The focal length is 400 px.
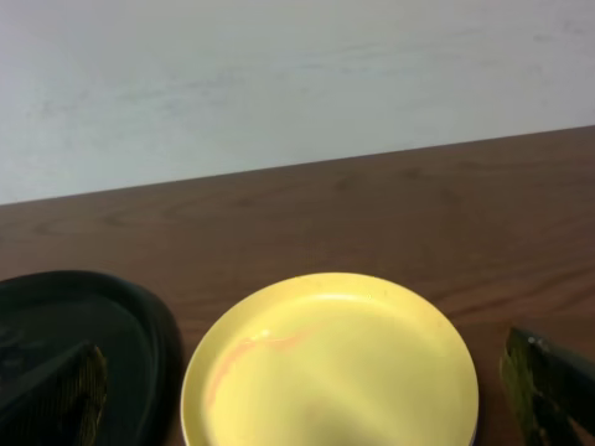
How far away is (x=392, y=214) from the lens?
1.510ft

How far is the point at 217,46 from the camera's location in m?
0.538

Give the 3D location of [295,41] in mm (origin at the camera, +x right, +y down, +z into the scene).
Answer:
(-3, -242, 533)

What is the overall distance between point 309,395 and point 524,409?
0.206 metres

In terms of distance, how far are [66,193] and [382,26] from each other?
56.0cm

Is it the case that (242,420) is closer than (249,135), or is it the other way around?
(242,420)

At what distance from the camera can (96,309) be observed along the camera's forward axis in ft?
1.264

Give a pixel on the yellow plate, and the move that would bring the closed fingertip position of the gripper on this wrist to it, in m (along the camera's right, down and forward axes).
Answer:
(308, 415), offset (0.008, 0.092, 0.168)

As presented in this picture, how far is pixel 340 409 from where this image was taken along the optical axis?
0.262 meters

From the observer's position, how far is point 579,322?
0.295 m

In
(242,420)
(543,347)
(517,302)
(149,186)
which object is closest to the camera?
(543,347)

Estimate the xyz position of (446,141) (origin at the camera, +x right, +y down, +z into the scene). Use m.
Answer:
(0.222, -0.121, 0.600)

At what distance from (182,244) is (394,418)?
12.30 inches

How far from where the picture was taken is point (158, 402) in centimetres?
28.1

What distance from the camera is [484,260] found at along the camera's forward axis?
370 millimetres

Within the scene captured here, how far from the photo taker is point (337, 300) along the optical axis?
13.02 inches

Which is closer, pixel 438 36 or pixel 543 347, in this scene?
pixel 543 347

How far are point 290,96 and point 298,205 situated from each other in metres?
0.167
